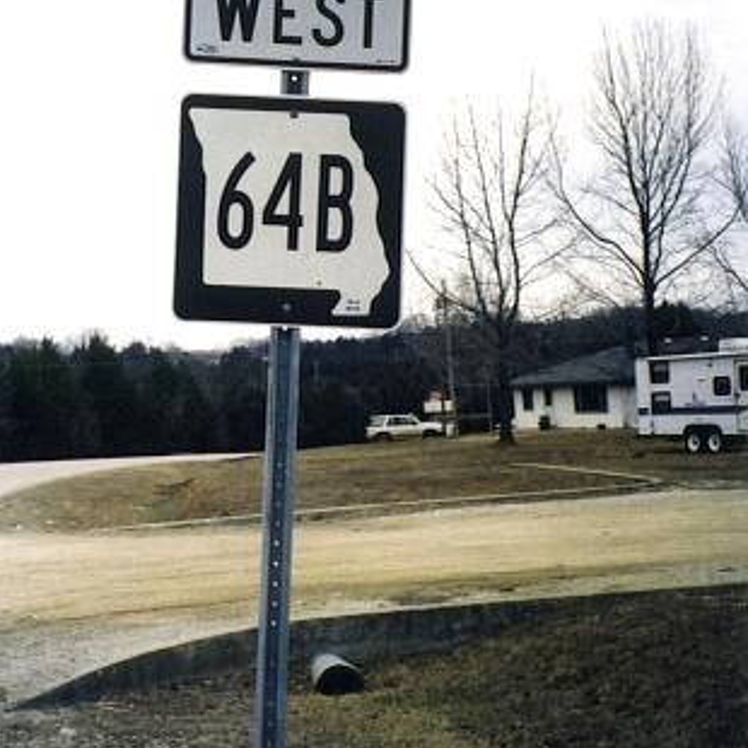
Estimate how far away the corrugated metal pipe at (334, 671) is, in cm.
818.8
